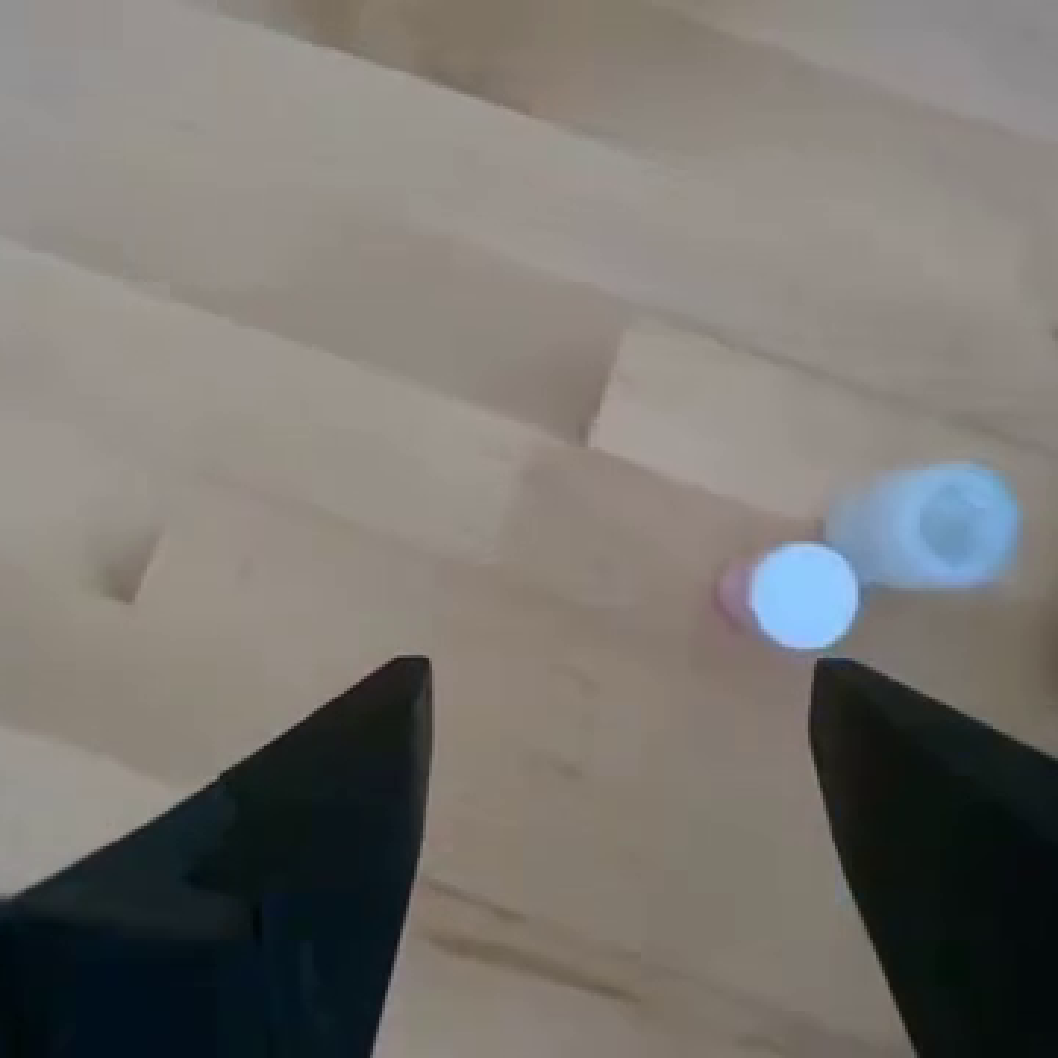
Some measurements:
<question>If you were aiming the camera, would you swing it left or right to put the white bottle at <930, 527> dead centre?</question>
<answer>right</answer>
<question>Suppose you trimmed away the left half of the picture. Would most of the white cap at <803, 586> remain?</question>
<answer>yes</answer>
